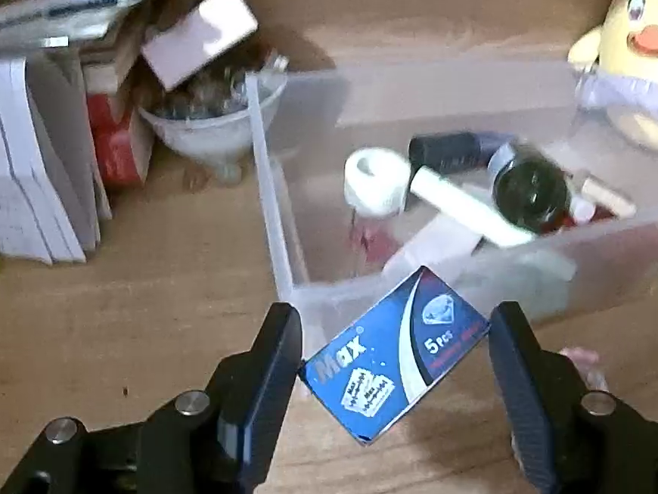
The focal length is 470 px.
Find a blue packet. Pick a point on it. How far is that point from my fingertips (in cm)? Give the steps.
Where the fingertips would meet: at (395, 318), depth: about 13.1 cm
Blue packet: at (374, 371), depth: about 11.1 cm
Ahead = object depth - fingertip depth = 11.1 - 13.1 = -2.0 cm
Right of the fingertips: about -0.5 cm
Down from the fingertips: about 0.9 cm
Straight-line distance = sqrt(ahead^2 + right^2 + down^2) = sqrt((-2.0)^2 + (-0.5)^2 + 0.9^2) = 2.2 cm
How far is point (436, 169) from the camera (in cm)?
30.8
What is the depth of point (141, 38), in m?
0.256
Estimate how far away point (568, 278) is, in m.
0.209
